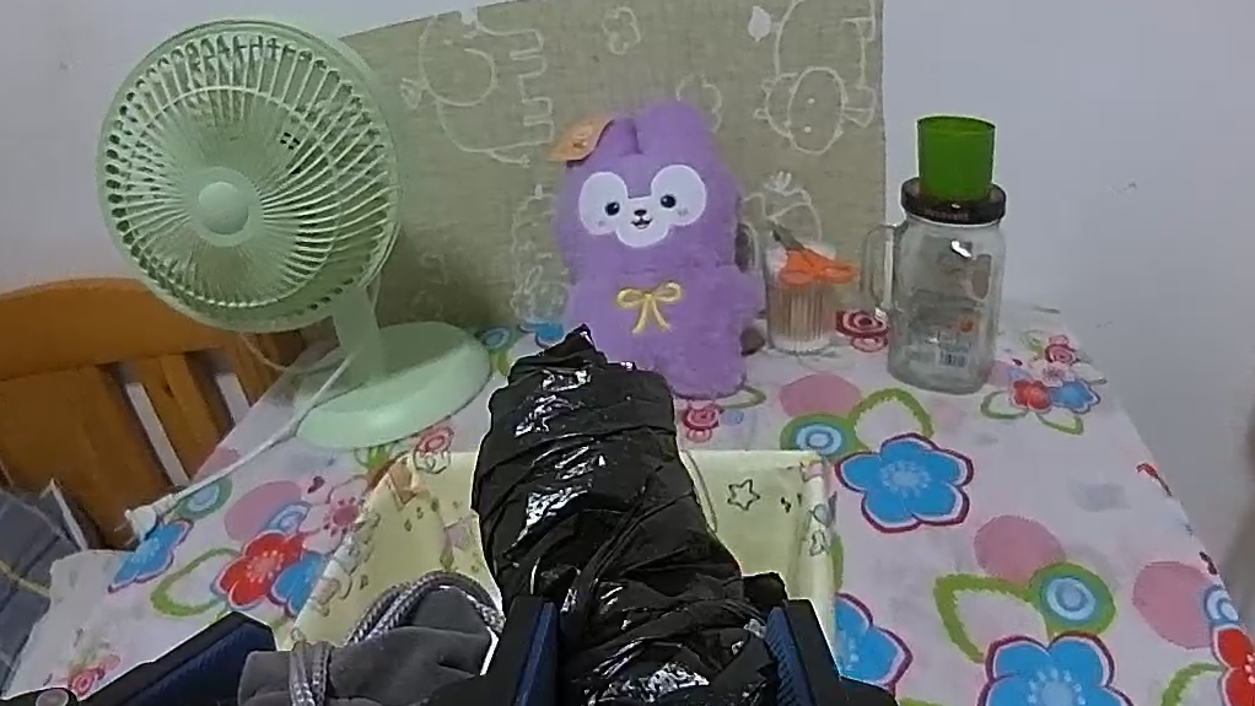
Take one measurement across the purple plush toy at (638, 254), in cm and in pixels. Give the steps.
Actual size: about 12.5 cm
Edges: (565, 261), (738, 245)
Apparent size = sqrt((738 - 565)^2 + (261 - 245)^2) = 174 px
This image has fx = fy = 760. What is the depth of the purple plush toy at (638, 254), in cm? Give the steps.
Depth = focal length * actual size / apparent size = 760 * 12.5 / 174 = 54.6 cm
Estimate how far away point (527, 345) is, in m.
0.64
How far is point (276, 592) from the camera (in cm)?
41.6
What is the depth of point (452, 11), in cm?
52.3
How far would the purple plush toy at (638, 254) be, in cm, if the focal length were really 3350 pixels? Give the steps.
Depth = focal length * actual size / apparent size = 3350 * 12.5 / 174 = 240.7 cm
